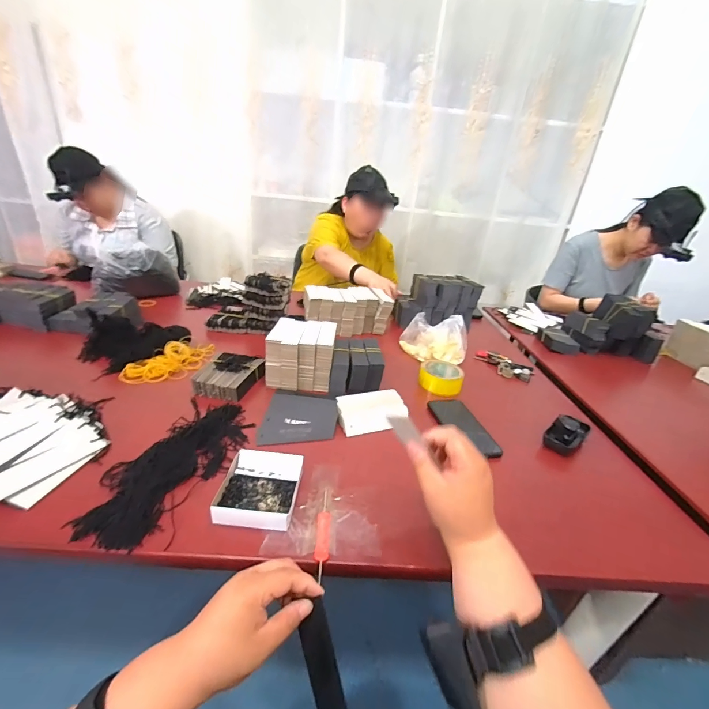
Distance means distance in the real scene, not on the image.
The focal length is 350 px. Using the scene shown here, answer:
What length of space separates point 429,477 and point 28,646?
1501mm

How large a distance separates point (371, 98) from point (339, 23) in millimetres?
299

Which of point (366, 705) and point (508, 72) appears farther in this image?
point (508, 72)

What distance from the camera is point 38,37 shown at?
1.48m

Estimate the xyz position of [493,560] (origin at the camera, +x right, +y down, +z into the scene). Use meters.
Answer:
(0.136, 0.202, 0.340)

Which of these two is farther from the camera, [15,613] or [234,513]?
[15,613]

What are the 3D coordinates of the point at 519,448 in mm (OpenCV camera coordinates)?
(400, 228, 839)

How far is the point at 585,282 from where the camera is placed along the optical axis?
1.48 metres

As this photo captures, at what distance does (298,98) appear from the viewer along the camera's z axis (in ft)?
5.39

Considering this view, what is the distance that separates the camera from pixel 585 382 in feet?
3.71

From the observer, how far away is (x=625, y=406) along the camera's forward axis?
3.684 ft

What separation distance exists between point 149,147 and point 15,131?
0.56m

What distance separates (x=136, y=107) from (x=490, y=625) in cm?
220.2

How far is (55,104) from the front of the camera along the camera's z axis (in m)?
1.61

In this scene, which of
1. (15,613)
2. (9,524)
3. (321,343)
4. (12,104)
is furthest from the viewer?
(12,104)

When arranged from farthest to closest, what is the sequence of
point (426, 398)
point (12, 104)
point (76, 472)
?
point (12, 104) → point (426, 398) → point (76, 472)

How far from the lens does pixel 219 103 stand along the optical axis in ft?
5.35

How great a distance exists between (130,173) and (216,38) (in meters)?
0.72

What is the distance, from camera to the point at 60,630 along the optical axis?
3.631 feet

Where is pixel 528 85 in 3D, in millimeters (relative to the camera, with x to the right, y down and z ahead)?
(793, -1225, 1576)

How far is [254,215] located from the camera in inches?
71.64

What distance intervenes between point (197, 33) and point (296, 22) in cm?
44.7

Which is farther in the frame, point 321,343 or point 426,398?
point 426,398
